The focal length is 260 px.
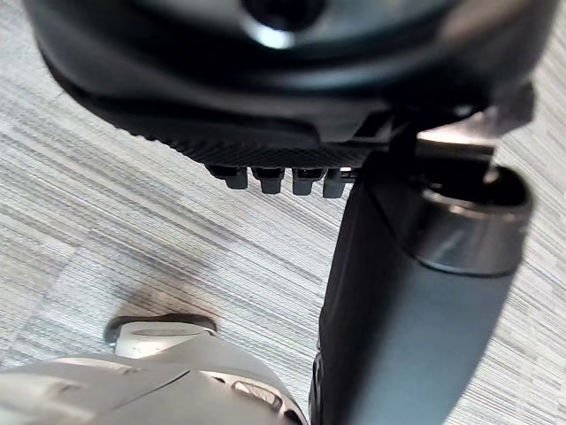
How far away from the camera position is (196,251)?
21.67 inches

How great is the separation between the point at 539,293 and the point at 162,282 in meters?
1.159

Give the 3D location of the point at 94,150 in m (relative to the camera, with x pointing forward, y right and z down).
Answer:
(0.510, -0.387, -0.147)

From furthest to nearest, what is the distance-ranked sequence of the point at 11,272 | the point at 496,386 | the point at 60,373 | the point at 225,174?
the point at 496,386 > the point at 11,272 > the point at 60,373 > the point at 225,174

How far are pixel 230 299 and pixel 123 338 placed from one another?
195 millimetres

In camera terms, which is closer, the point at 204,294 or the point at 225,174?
the point at 225,174

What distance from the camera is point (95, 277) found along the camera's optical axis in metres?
0.490

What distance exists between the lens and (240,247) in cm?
58.0

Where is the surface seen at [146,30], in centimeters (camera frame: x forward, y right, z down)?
(3.8, -2.1, -2.8)

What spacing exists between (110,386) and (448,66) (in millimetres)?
209

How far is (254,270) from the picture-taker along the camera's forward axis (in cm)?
58.5

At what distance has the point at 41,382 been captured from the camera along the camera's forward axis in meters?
0.145

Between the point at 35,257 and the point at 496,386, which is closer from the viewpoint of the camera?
the point at 35,257

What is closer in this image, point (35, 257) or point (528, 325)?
point (35, 257)

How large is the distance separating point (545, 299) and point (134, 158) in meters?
1.294

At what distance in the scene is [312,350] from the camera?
1.988ft

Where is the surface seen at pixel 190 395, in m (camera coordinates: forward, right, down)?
(0.157, -0.061, 0.100)

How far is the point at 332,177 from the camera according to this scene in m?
0.118

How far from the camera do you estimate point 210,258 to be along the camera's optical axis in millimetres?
557

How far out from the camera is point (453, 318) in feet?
0.146

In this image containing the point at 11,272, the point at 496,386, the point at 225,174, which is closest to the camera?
the point at 225,174

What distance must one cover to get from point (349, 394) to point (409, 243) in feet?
0.118
